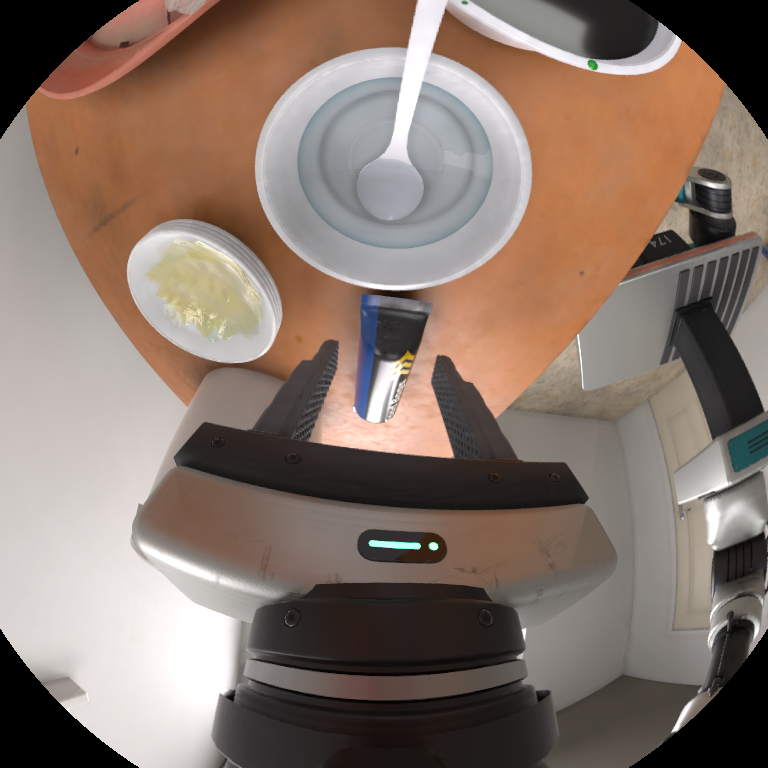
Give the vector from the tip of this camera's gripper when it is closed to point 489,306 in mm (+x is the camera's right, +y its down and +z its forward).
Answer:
(88, -49, 7)

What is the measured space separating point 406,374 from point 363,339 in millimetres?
52

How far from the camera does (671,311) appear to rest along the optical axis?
0.317m

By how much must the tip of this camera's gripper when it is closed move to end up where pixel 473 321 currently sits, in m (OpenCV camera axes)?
(0.078, -0.039, 0.024)

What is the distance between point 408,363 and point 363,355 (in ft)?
0.119

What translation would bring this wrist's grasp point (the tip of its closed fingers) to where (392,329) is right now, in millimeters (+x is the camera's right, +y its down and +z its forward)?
(5, -24, -6)

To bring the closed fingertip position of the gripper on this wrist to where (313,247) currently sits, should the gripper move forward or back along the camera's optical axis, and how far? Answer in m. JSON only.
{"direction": "back", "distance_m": 0.082}

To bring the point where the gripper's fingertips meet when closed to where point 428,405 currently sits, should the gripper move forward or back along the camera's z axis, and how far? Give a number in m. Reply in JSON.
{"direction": "forward", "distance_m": 0.163}

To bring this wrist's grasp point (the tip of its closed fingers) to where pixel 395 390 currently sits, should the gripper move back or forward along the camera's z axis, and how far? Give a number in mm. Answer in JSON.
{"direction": "forward", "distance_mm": 40}

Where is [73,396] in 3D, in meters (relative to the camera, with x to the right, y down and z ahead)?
(-0.563, 0.023, 0.264)

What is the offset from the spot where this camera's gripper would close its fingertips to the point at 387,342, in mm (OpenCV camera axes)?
(1, -14, -7)

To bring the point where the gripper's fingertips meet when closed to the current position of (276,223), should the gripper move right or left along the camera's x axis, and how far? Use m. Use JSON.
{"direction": "left", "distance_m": 0.052}

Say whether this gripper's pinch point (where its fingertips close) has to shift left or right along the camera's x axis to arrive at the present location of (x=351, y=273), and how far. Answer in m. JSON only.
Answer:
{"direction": "left", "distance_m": 0.019}

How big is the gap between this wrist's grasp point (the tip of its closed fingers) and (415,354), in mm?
25

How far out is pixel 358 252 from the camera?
0.463 ft

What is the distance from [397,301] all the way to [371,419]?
0.147 meters

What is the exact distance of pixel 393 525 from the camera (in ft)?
0.182

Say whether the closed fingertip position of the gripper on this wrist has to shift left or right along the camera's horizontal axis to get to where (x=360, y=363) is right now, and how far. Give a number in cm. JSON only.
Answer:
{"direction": "left", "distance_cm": 2.2}

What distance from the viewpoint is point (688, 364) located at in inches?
12.26

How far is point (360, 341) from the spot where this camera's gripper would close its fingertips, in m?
0.027
